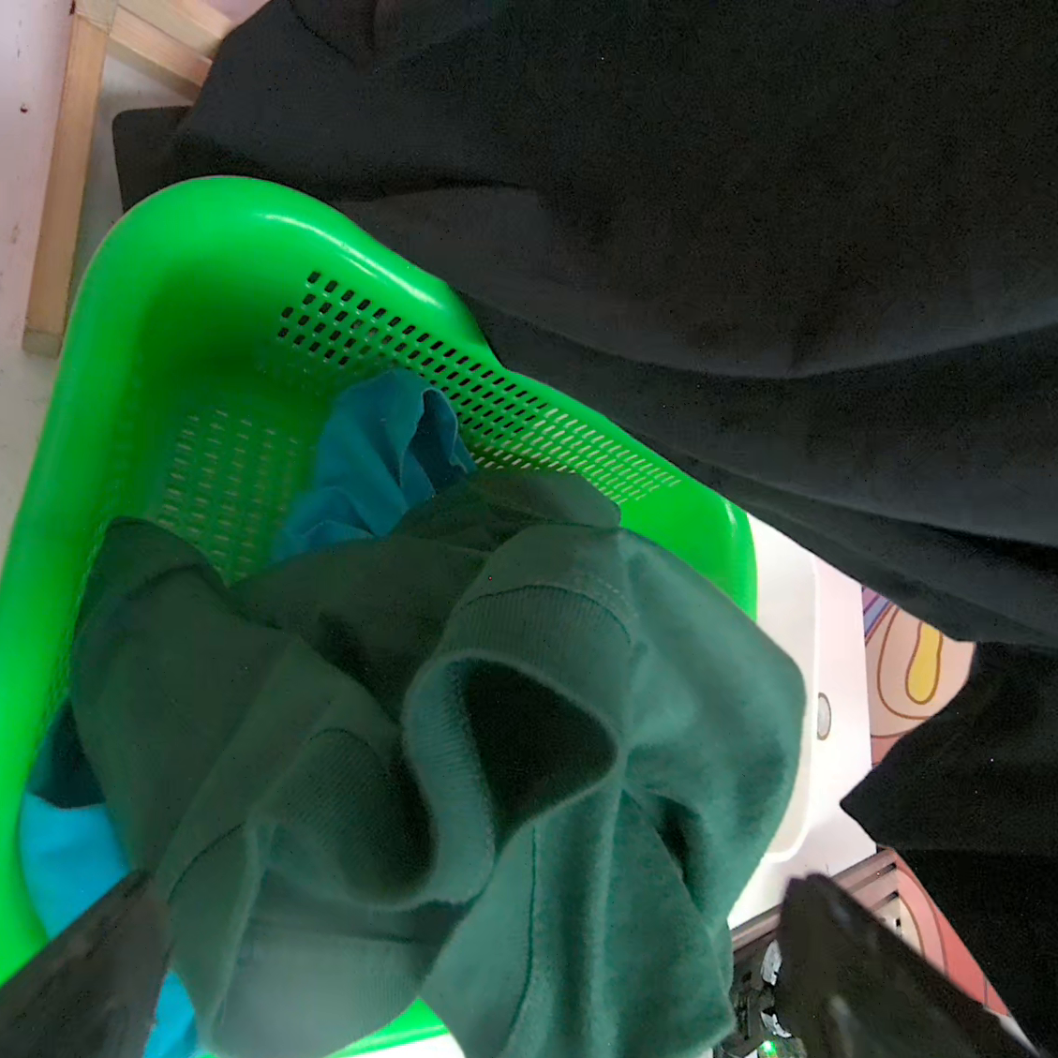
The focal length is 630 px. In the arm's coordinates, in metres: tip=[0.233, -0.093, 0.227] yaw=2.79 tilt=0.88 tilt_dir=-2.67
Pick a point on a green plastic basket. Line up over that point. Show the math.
Green plastic basket: at (240, 302)
Spot straight below the gripper: (135, 744)
Offset right in the image ≈ 0.013 m
Offset up in the image ≈ 0.159 m
Image right, in the arm's axes = (cos(yaw), sin(yaw)) = (cos(2.79), sin(2.79)) = (-0.939, 0.344)
Image up, in the arm's axes = (-sin(yaw), cos(yaw)) = (-0.344, -0.939)
Move = offset right × image right + offset up × image up = 0.013 × (-0.939, 0.344) + 0.159 × (-0.344, -0.939) = (-0.067, -0.145) m
Goal = tip + move = (0.233, -0.093) + (-0.067, -0.145) = (0.166, -0.238) m
Length of the move = √((-0.067)² + (-0.145)²) = 0.160 m
Lined up before the move (within 0.02 m)? 0.160 ≥ 0.02, so no
